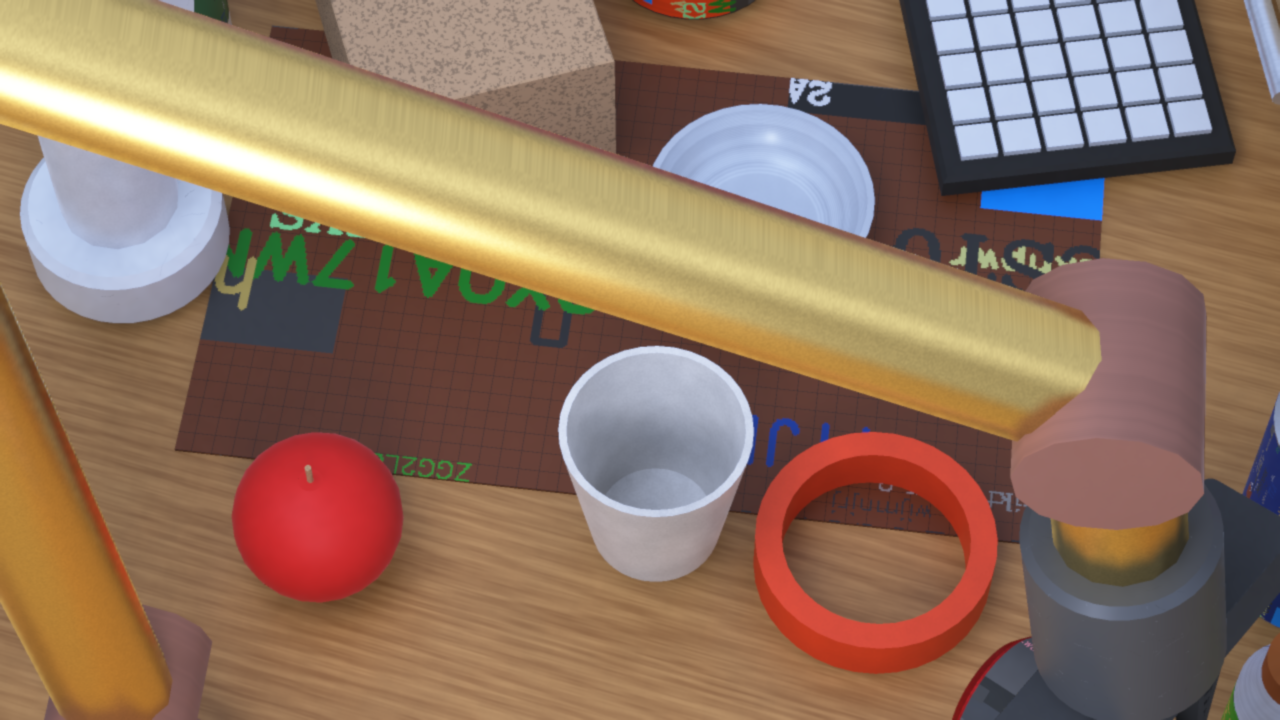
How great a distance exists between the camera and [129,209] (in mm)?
1259

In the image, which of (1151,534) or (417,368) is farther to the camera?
(417,368)

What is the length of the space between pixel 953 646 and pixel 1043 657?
26.7 centimetres

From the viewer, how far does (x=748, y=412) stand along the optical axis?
46.83 inches

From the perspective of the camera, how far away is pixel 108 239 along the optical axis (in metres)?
1.27

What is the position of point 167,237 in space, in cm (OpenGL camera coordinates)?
(-19.9, 5.2, -128.4)

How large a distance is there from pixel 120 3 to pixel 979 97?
66.4 cm

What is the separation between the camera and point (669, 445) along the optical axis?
124.9cm

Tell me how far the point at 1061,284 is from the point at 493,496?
0.45 m

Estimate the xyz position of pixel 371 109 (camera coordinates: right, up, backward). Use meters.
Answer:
(-0.067, 0.062, -0.759)

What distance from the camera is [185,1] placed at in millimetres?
1192

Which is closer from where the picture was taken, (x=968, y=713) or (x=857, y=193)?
(x=968, y=713)

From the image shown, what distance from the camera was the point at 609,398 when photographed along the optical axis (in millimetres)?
1217

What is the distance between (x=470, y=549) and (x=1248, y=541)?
371mm

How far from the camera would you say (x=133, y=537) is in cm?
125.3

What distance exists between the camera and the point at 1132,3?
136.7cm

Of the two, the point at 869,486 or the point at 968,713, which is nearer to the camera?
the point at 968,713
